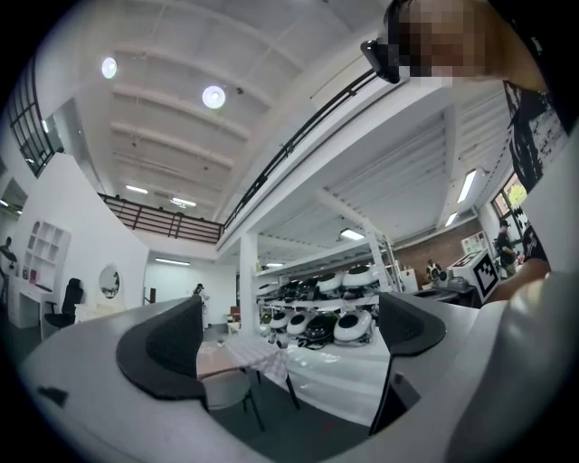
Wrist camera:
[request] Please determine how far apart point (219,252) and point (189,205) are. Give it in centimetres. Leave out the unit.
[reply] 436.4
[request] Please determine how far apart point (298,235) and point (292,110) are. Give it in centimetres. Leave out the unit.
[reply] 313.1
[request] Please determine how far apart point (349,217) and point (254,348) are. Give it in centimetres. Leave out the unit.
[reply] 239.6
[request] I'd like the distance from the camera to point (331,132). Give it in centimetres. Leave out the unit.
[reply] 123.5
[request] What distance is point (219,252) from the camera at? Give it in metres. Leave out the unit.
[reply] 3.958
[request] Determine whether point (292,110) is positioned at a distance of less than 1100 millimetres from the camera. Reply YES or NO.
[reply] NO
